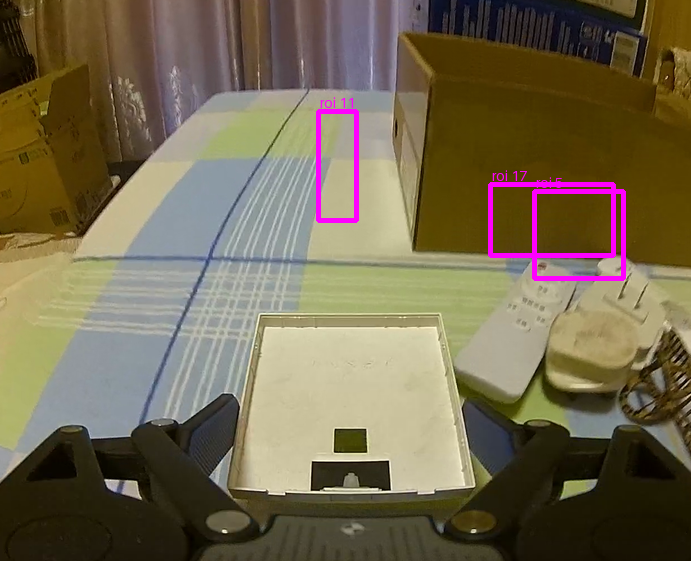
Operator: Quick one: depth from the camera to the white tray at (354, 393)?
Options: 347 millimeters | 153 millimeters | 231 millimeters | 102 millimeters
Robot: 153 millimeters
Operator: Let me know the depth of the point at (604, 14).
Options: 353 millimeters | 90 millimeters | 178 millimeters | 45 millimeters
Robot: 353 millimeters
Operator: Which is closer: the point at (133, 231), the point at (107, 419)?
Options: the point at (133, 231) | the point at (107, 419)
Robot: the point at (107, 419)
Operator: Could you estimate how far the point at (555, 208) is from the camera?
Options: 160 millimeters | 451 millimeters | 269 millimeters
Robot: 269 millimeters
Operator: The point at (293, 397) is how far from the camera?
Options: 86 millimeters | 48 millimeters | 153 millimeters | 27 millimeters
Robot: 153 millimeters
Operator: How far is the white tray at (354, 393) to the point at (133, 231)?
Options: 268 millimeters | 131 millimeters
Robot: 268 millimeters
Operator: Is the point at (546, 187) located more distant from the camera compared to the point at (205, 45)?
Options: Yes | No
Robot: No
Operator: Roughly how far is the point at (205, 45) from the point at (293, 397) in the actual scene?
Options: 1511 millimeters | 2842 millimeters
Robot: 1511 millimeters
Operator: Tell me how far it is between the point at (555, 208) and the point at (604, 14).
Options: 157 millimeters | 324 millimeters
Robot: 324 millimeters
